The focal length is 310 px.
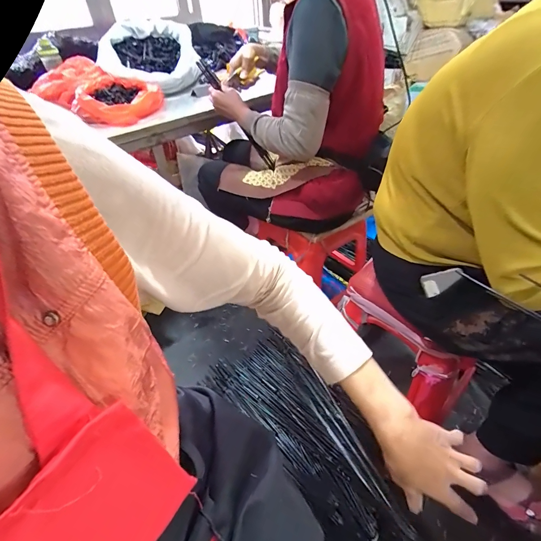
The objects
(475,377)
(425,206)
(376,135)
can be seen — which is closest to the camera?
(425,206)

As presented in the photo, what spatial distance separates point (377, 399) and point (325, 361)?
0.067 meters

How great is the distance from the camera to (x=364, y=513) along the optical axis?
2.429 ft

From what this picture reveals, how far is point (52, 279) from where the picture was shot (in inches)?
5.54

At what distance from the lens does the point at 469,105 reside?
0.554m

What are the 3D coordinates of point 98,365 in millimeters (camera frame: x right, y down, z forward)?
(-85, 47, 155)

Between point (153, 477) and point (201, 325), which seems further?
point (201, 325)

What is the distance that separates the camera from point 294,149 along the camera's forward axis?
75.1 centimetres

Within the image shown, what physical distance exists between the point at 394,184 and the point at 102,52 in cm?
113.2

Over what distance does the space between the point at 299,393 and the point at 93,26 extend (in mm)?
2691

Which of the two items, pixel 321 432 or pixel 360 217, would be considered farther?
pixel 360 217

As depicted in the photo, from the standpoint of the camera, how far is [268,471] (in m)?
0.360

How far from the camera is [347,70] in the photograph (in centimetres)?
79.9

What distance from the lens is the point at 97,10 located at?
210.1cm

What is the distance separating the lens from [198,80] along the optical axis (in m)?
1.264

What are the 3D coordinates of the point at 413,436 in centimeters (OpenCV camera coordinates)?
(14.8, 17.3, 32.7)

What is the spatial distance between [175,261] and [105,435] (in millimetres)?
134

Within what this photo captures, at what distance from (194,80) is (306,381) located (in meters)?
1.171

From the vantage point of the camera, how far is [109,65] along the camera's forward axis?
1.104 meters

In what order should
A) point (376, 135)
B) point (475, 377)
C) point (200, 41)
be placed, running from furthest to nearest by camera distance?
point (200, 41) → point (475, 377) → point (376, 135)

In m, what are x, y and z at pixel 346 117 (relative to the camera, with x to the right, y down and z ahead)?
(0.233, -0.470, 0.968)

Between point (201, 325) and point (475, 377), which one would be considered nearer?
point (475, 377)

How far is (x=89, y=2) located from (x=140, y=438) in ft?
9.425
